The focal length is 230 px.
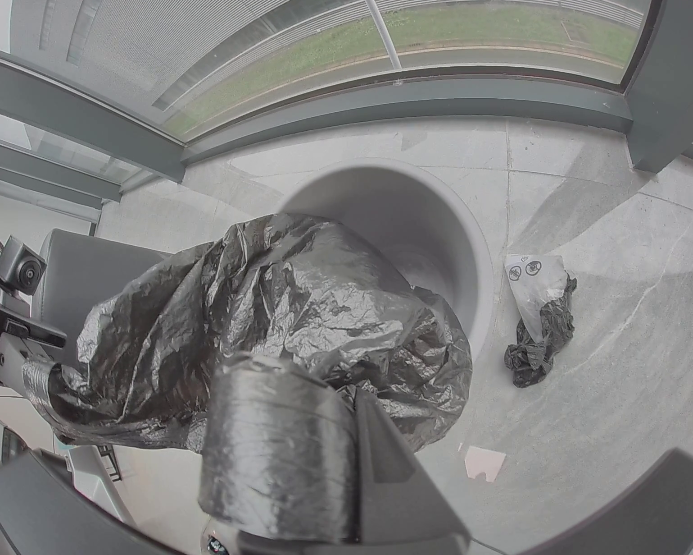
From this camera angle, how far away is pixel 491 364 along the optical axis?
32.2cm

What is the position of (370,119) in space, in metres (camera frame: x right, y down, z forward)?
(0.052, -0.344, 0.445)

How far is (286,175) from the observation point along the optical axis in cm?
54.5

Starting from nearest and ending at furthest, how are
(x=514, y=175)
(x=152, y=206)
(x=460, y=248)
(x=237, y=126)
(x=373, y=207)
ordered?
1. (x=460, y=248)
2. (x=373, y=207)
3. (x=514, y=175)
4. (x=237, y=126)
5. (x=152, y=206)

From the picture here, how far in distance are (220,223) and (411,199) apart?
631 millimetres

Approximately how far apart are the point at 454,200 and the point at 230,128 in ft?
2.540

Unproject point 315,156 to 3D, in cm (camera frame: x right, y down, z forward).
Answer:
(-7.3, -28.5, 51.0)

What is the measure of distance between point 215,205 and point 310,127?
39.2 cm

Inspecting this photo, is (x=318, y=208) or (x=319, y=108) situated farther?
(x=319, y=108)

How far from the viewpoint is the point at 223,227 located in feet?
2.123

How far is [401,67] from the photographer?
366mm

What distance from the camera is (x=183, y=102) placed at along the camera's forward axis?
51.4 centimetres

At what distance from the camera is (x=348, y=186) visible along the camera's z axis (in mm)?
221

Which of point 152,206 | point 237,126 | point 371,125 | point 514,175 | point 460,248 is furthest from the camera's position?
point 152,206

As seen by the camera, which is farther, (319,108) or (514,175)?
(319,108)

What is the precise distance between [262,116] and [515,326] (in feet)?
2.531

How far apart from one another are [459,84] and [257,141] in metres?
0.550

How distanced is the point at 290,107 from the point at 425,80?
0.342 m

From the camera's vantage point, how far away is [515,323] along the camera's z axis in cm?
31.3

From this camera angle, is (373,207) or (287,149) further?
(287,149)

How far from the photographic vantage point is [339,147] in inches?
19.03

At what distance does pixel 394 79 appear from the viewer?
386mm

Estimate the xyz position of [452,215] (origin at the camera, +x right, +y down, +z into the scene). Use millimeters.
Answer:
(80, -46, 161)
